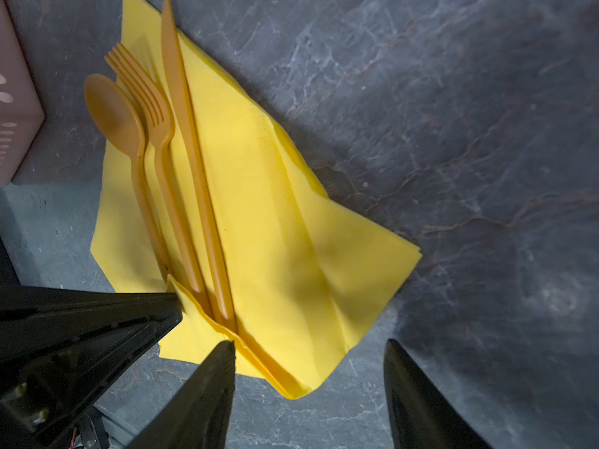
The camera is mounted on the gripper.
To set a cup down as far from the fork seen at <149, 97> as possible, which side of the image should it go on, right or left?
Right

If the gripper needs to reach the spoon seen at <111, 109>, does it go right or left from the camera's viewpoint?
Left

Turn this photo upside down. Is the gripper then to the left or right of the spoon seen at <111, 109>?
Left

